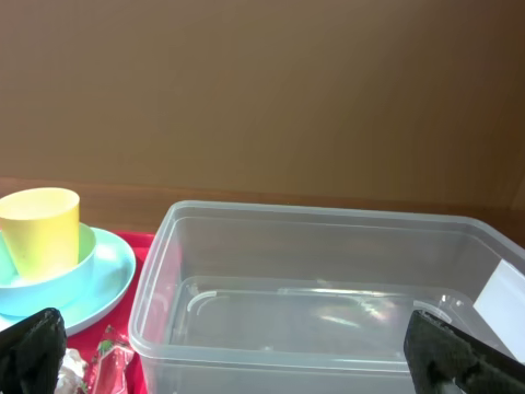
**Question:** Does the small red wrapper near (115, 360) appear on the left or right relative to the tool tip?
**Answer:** Left.

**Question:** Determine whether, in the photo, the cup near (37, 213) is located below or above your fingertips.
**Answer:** Above.

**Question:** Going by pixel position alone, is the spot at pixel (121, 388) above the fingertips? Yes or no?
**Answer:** No.

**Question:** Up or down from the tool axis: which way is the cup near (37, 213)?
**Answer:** Down.

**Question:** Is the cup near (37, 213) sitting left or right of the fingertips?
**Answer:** Left.

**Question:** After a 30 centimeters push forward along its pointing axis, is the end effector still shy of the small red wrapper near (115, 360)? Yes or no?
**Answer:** No.

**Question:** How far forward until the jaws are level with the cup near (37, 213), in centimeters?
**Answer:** 22.4 centimeters.

